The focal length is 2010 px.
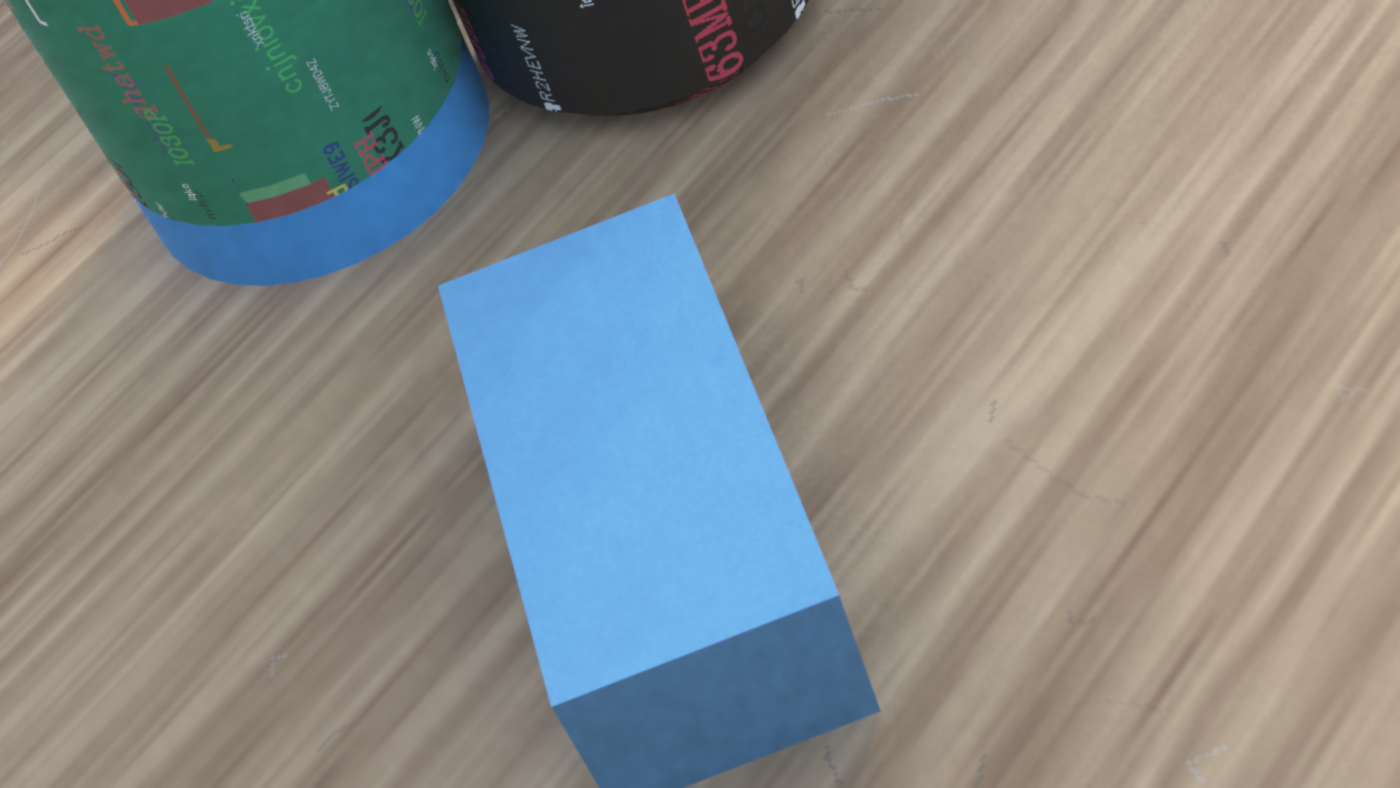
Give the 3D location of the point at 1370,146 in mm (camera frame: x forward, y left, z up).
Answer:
(301, -100, 37)

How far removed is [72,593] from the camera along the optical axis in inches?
12.21

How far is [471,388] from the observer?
10.94 inches

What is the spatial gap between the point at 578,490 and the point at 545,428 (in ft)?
0.041

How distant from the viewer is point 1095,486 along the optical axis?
0.900 feet

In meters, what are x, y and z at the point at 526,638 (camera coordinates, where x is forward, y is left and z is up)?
(0.282, 0.024, -0.034)

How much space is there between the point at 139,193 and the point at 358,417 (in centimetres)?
5.8

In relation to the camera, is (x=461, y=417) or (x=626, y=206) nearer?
(x=461, y=417)

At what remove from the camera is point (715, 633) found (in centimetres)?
24.1

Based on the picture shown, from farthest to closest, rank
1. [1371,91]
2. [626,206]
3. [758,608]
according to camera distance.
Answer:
[626,206]
[1371,91]
[758,608]

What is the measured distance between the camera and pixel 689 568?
0.249 m

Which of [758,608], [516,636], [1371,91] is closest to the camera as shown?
[758,608]

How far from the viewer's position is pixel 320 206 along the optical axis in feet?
1.088

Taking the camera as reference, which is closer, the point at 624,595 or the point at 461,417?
the point at 624,595

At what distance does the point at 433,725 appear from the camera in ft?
0.909

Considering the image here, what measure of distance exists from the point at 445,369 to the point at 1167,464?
0.115 meters

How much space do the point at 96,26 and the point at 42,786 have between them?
11.2 centimetres

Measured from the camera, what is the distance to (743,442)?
0.259 meters

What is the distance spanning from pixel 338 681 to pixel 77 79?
10.6 cm

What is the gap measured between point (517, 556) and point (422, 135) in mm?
105

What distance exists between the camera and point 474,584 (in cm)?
29.1

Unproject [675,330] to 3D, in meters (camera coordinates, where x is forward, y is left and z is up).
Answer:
(0.275, 0.003, 0.009)
